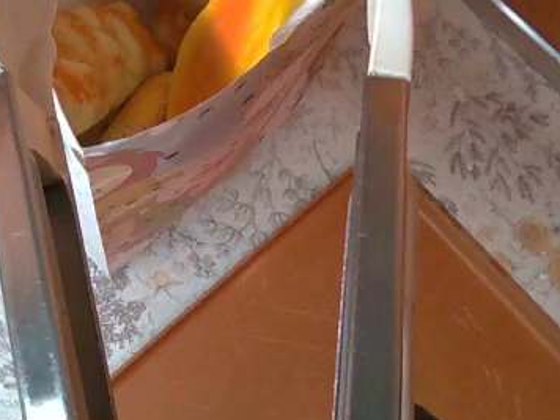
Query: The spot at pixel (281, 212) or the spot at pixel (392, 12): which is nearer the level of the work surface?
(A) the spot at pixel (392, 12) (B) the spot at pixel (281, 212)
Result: (B)
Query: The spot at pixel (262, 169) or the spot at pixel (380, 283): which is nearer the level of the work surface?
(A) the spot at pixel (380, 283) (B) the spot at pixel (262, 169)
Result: (B)
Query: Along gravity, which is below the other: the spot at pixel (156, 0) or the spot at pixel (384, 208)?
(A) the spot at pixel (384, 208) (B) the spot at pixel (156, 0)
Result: (B)
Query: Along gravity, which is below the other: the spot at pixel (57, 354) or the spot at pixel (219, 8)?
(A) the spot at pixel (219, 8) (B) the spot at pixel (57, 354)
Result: (A)
